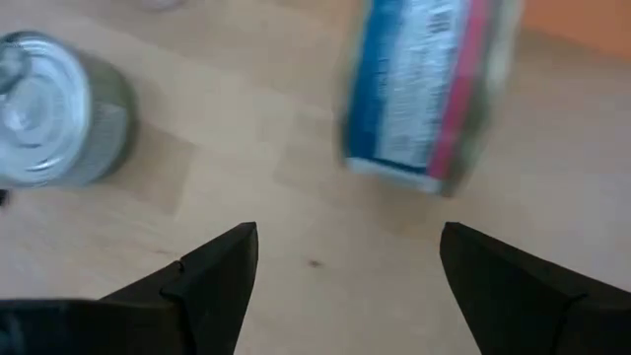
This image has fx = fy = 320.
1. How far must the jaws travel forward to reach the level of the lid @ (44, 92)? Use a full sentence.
Along the gripper's pointing direction, the lid @ (44, 92) lies ahead of the fingertips by 0.081 meters.
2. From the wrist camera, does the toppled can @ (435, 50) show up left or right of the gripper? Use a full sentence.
In the photo, the toppled can @ (435, 50) is found to the right of the gripper.
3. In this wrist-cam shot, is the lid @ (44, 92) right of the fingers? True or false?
false
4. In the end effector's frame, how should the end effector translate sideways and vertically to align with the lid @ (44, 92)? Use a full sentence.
To line the gripper up with the lid @ (44, 92) in its own frame, it should move 0.158 meters to the left and 0.040 meters up.
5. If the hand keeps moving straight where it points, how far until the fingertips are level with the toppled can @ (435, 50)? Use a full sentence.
Only counting the approach direction, the toppled can @ (435, 50) is forward of the fingertip plane by 0.010 meters.
